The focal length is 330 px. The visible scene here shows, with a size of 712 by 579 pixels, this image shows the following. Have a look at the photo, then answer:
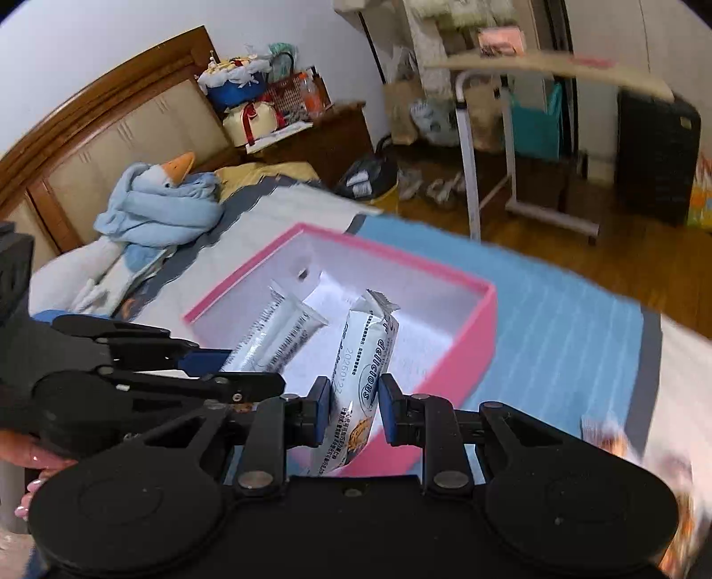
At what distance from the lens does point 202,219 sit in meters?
0.751

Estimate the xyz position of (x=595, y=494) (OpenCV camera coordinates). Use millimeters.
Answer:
(45, 34, 42)

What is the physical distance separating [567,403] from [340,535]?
32.0 centimetres

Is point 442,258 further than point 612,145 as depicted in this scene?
No

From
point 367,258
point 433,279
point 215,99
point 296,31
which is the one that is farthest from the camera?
point 296,31

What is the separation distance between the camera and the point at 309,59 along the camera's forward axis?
1.177 metres

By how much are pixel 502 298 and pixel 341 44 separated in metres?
1.540

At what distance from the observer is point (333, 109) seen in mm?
1035

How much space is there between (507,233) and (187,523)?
125.0 centimetres

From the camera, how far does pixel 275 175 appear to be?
0.927 m

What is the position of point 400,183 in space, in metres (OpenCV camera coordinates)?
(0.220, -0.576, 1.432)

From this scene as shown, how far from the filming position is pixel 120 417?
0.097 meters

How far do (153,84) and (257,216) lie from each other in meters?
0.763

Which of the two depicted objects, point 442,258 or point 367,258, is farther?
point 442,258

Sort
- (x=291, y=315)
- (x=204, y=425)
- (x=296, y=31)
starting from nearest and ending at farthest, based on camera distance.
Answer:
1. (x=204, y=425)
2. (x=291, y=315)
3. (x=296, y=31)

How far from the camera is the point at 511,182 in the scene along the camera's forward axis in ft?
3.488

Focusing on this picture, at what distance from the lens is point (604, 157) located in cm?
104.2

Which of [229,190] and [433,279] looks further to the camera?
[229,190]

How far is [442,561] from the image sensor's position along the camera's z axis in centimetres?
3.7

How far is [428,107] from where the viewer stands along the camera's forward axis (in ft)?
4.159

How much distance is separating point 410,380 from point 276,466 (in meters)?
0.300

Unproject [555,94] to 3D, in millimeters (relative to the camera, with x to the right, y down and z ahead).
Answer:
(784, -832, 895)

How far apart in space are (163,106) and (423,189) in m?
1.126
